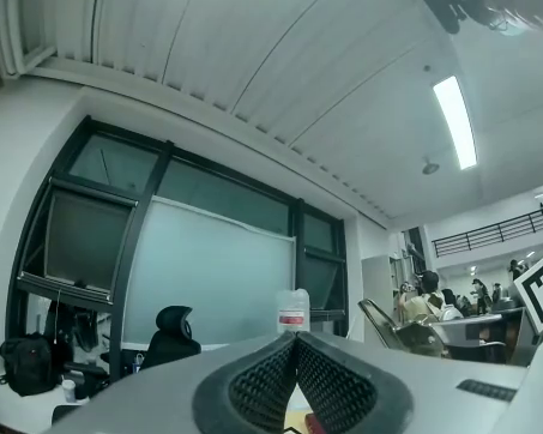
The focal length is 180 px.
Question: From this vantage point, how far off is the point at (391, 181) in cm?
Answer: approximately 232 cm

Question: Find the distance between the point at (205, 259) and the camera. [cm]
Answer: approximately 158 cm

Question: For this image, determine the depth of the point at (158, 118). [cm]
Answer: approximately 143 cm

Question: Relative to the point at (285, 303), how far back does the point at (341, 103) sit in cm?
Answer: approximately 22 cm

